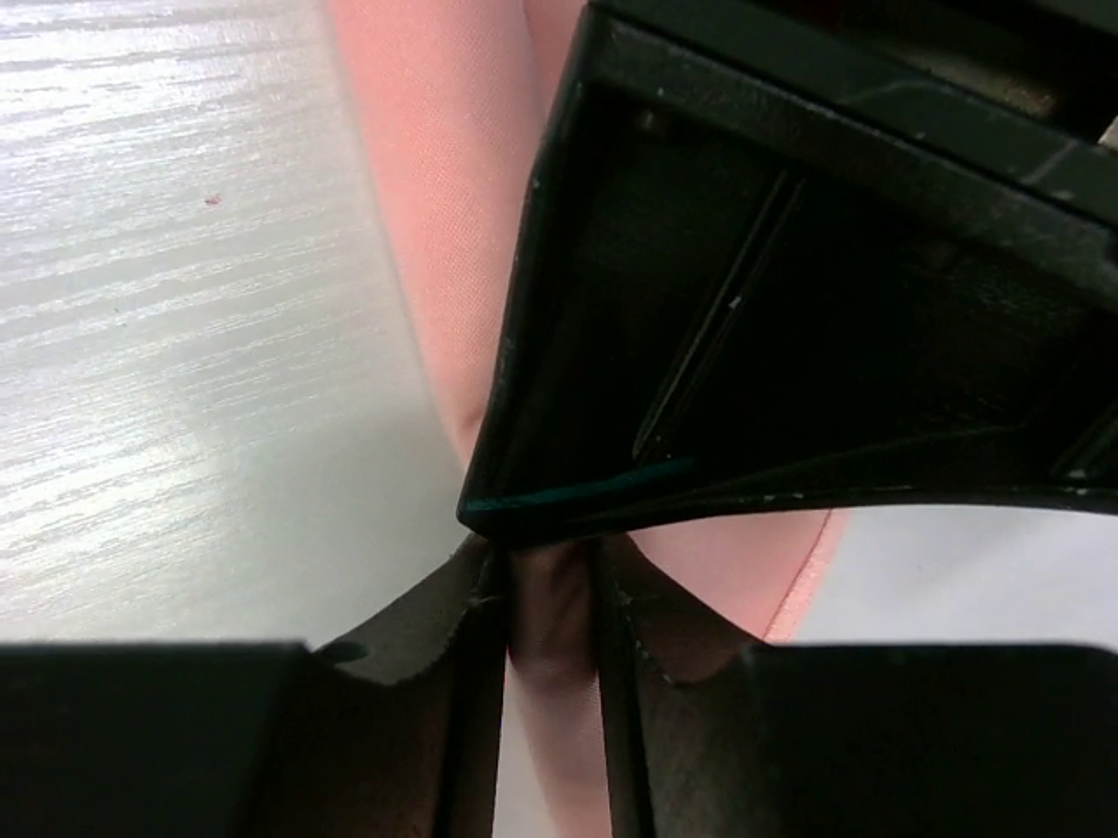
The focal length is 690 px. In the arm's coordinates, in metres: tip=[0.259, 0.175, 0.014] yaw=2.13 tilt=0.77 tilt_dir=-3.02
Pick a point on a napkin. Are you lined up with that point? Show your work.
Napkin: at (439, 210)
Going straight down, the gripper lands at: (546, 515)
Error right in the image ~ -0.022 m
Error up in the image ~ 0.063 m
Image right, in the arm's axes = (cos(yaw), sin(yaw)) = (cos(2.13), sin(2.13)) = (-0.531, 0.848)
Image up, in the arm's axes = (-sin(yaw), cos(yaw)) = (-0.848, -0.531)
Move = error right * image right + error up * image up = -0.022 * (-0.531, 0.848) + 0.063 * (-0.848, -0.531) = (-0.042, -0.052) m
New position = tip + move = (0.259, 0.175) + (-0.042, -0.052) = (0.217, 0.123) m
Length of the move = sqrt((-0.042)**2 + (-0.052)**2) = 0.067 m
Lined up (within 0.02 m)? 0.067 >= 0.02, so no
